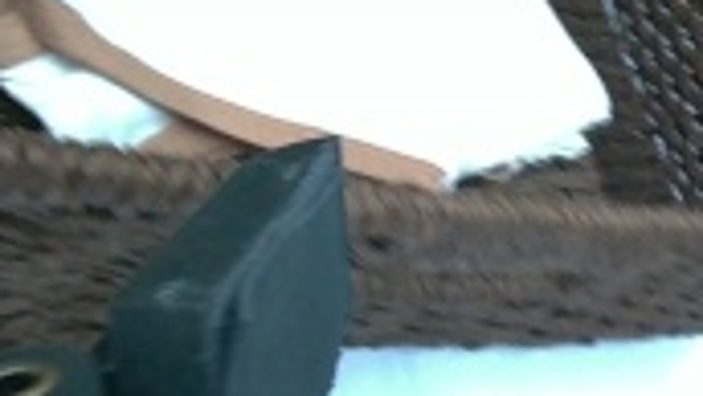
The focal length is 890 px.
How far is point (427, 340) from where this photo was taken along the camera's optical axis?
0.28m

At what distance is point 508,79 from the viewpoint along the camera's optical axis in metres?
0.33

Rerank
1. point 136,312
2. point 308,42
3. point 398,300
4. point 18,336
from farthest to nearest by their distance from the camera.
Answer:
point 308,42 → point 398,300 → point 18,336 → point 136,312

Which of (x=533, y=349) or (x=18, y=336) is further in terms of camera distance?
(x=533, y=349)

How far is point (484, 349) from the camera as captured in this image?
1.000 feet

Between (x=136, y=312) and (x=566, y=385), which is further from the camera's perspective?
(x=566, y=385)

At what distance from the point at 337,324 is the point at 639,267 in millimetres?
172

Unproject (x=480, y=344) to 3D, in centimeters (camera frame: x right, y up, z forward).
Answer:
(4.4, -4.9, 30.0)

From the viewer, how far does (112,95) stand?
251mm

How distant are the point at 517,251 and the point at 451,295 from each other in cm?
4.5

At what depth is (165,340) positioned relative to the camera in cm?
7.2

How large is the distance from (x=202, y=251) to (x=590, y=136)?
1.060ft

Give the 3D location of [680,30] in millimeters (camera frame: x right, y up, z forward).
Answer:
(151, 77, 389)

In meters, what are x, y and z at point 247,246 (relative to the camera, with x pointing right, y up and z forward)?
(-0.008, -0.004, 0.078)

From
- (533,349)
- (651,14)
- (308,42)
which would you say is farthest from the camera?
(651,14)

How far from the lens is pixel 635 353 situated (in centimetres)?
34.4

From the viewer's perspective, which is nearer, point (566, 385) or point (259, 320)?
point (259, 320)

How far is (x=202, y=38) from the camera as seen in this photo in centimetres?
26.5

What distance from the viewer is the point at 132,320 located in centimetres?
7.2

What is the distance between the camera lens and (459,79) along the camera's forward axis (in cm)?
31.7

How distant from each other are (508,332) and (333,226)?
21.1 centimetres

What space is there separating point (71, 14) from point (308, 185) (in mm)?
177

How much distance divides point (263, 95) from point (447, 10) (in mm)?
98
